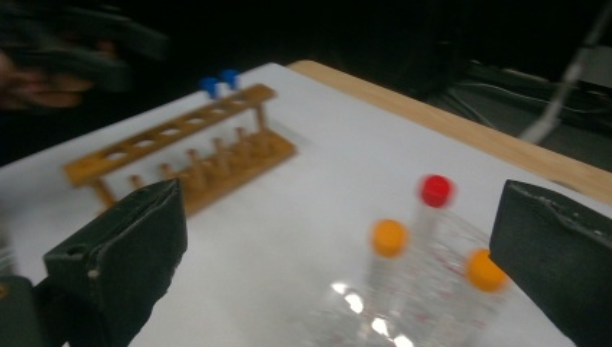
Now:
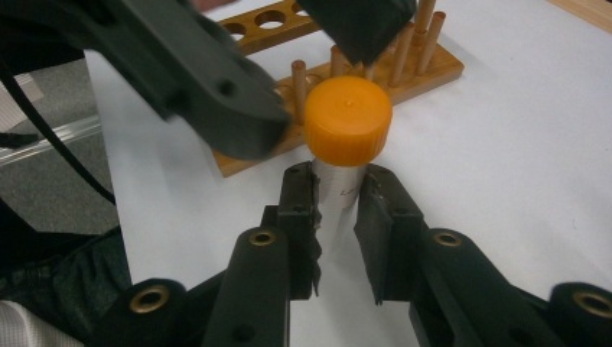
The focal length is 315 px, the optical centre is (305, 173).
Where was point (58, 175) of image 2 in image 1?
out of view
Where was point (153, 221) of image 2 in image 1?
hidden
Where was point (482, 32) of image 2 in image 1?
[313, 122]
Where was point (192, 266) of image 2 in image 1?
hidden
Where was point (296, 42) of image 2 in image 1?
[180, 149]
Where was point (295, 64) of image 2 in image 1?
[161, 165]
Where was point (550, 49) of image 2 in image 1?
[355, 127]
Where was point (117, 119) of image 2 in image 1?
[25, 232]
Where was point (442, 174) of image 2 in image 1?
[284, 220]
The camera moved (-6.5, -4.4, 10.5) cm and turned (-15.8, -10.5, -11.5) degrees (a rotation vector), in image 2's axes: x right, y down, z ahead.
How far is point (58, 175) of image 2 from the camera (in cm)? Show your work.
In image 1: out of view, so can't triangulate
Estimated depth ≈ 106.9 cm
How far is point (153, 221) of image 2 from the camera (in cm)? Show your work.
In image 1: hidden, so can't triangulate
Estimated depth ≈ 23.0 cm
